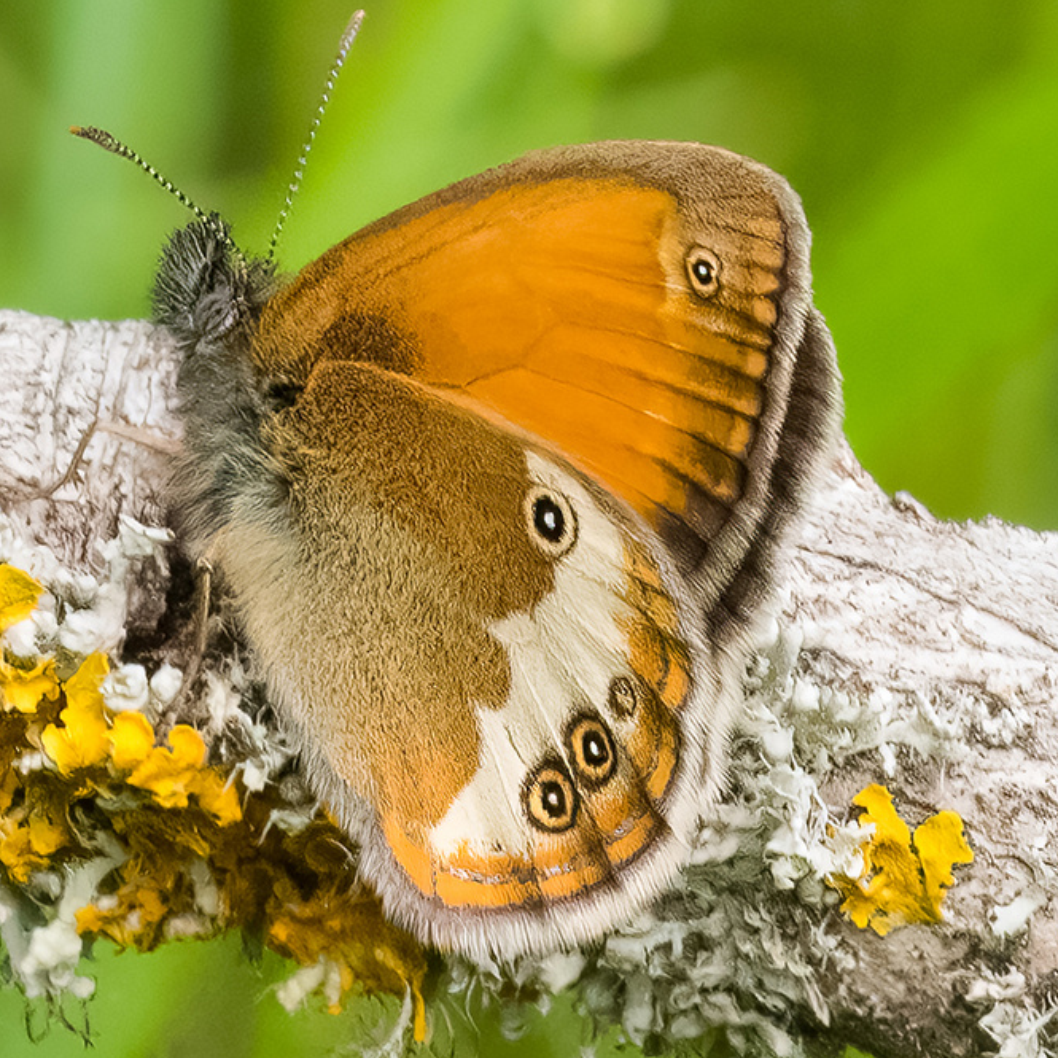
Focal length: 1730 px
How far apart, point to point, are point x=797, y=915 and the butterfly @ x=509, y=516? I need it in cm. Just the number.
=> 1.6
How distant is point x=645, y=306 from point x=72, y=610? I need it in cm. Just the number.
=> 2.0
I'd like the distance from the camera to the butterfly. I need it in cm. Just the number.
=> 5.6
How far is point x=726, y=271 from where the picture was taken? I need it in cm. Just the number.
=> 5.4
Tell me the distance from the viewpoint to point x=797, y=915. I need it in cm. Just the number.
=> 4.9
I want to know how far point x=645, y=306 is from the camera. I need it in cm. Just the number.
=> 5.5
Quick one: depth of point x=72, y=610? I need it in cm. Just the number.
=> 5.2
